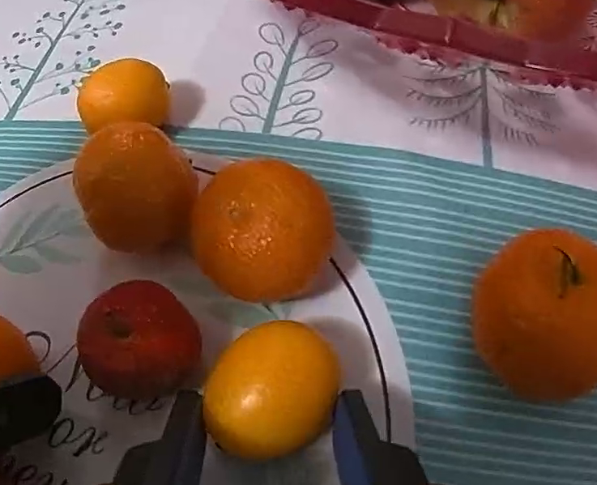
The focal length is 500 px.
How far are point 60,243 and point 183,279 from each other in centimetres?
5.2

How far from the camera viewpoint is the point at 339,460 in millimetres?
108

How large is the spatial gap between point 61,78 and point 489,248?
200 millimetres

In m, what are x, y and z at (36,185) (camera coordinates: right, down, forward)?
(-0.105, -0.024, 0.179)

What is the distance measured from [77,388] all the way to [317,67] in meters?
0.150

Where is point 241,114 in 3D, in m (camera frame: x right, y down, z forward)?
(-0.021, -0.049, 0.184)

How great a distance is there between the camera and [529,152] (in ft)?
0.543

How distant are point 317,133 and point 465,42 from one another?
85mm

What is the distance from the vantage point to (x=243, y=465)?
125 mm

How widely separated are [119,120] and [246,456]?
12.0 cm

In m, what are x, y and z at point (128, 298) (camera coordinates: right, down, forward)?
(-0.044, 0.014, 0.124)

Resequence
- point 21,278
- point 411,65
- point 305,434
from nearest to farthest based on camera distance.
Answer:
point 305,434 → point 21,278 → point 411,65

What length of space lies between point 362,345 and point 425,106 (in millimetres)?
95

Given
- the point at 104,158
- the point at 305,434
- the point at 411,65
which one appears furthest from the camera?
the point at 411,65

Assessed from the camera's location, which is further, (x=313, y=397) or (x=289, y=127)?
(x=289, y=127)

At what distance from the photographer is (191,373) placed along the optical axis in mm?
127

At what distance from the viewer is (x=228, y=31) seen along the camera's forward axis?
8.27 inches

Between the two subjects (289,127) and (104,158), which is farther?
(289,127)

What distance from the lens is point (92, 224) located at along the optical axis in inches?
5.49

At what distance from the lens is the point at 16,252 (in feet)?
0.540

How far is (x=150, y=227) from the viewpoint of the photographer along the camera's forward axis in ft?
0.451

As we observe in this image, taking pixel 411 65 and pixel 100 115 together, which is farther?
pixel 411 65

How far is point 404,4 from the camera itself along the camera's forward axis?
7.88 inches
